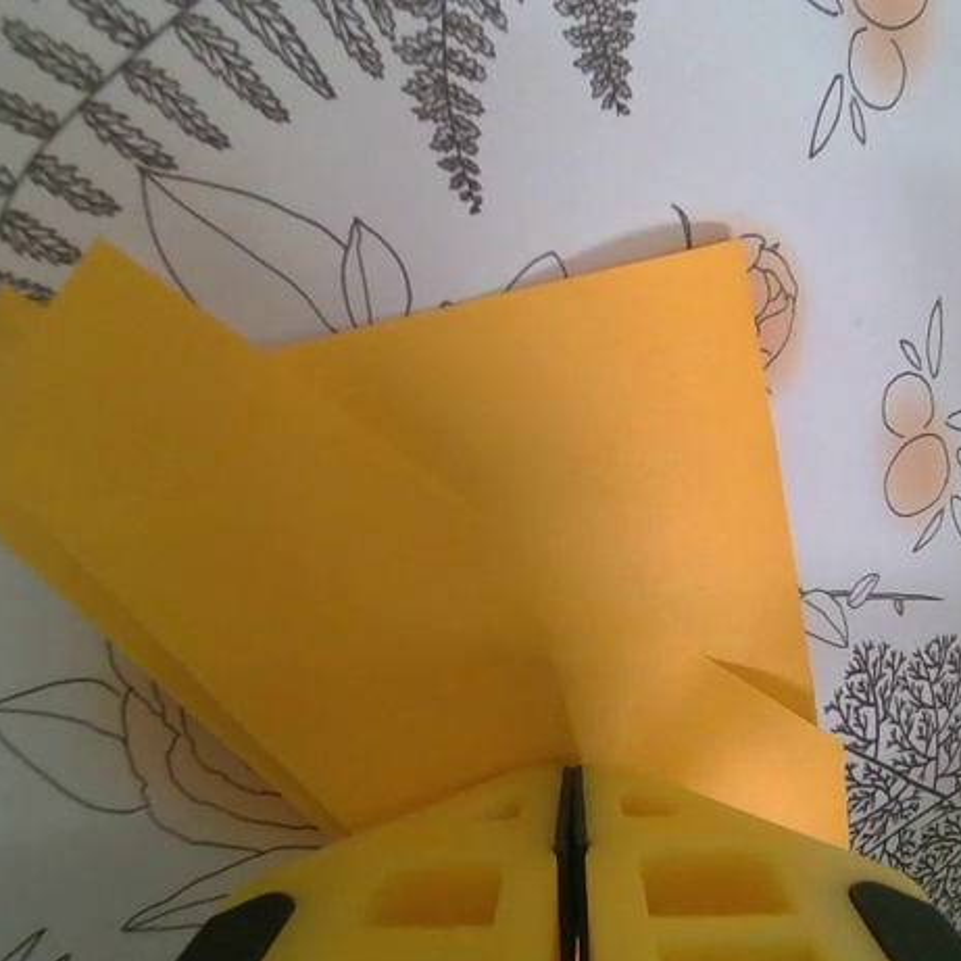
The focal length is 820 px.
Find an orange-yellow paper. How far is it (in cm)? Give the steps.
Pixel: (438, 551)
Opposite edges: (12, 548), (789, 542)
Size in the image = √((789 - 12)² + (548 - 542)²) = 777 px
Real size ≈ 8.2 cm
Distance = focal length · real size / size in the image = 820 · 8.2 / 777 = 8.7 cm
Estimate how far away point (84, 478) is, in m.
0.07
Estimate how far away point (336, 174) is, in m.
0.07
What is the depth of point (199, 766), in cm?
7.6
